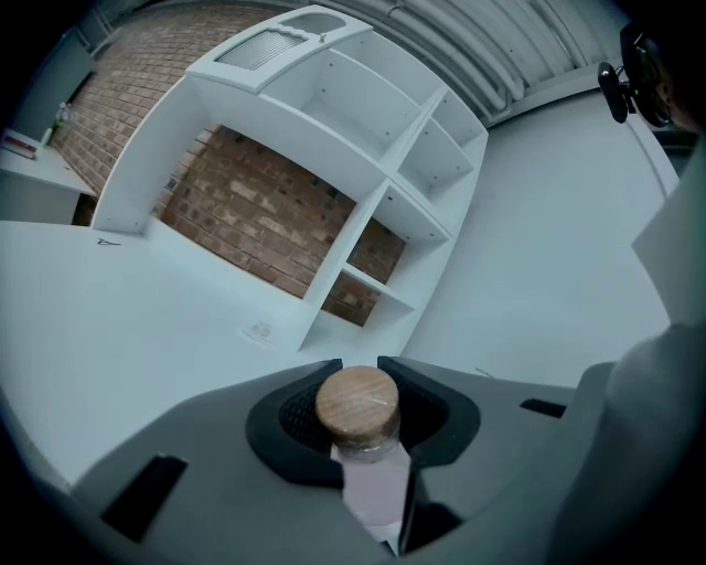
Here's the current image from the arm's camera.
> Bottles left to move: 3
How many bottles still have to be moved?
There are 3 bottles left to move.
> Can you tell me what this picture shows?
A gripper holds a small container with a round wood-look top in front of a white desk with a shelving unit.
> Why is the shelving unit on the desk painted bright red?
It isn't red; it's white.
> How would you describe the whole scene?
A wide, tilted fisheye view shows a white desk with an open shelving unit standing on it, and a brick wall visible behind. In the foreground, dark gripper fingers hold a small container with a round wood-look top. The shelves look mostly empty.
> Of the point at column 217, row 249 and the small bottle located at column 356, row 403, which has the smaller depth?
the small bottle located at column 356, row 403
